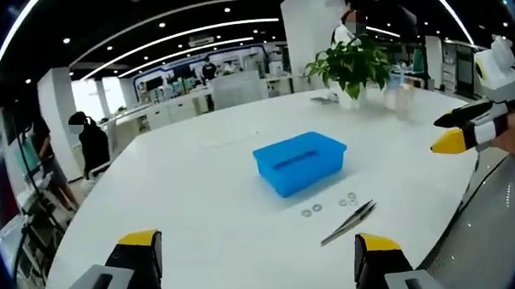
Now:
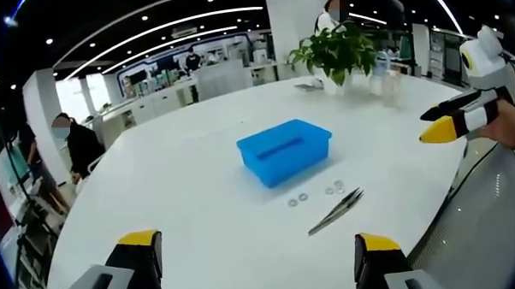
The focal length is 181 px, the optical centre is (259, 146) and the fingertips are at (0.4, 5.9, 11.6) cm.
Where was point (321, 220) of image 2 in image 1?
[334, 231]
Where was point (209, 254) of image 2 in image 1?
[217, 259]
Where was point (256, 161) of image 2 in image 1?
[271, 171]
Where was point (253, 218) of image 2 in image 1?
[266, 226]
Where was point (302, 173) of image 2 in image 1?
[316, 184]
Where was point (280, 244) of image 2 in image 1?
[292, 253]
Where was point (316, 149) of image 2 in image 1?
[330, 161]
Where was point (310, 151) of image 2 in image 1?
[325, 163]
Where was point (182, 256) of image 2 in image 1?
[188, 258]
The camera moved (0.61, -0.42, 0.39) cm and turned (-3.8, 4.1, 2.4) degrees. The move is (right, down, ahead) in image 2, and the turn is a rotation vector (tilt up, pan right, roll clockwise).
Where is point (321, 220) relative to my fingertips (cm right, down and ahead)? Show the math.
In image 1: (334, 231)
Lens distortion: too large to triangulate
Estimated depth ≈ 23.9 cm
Right of the camera ≈ 9.1 cm
Down from the camera ≈ 10.9 cm
From the fingertips = (right, down, depth) − fingertips = (9.1, 10.9, 23.9) − (0.4, 5.9, 11.6) = (8.7, 5.0, 12.3) cm
Between the fingers? no
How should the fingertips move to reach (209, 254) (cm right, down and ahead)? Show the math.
In image 1: (217, 259)
Lens distortion: too large to triangulate
Estimated depth ≈ 21.8 cm
Right of the camera ≈ -7.2 cm
Down from the camera ≈ 15.4 cm
From the fingertips = (right, down, depth) − fingertips = (-7.2, 15.4, 21.8) − (0.4, 5.9, 11.6) = (-7.6, 9.5, 10.2) cm
Between the fingers? no
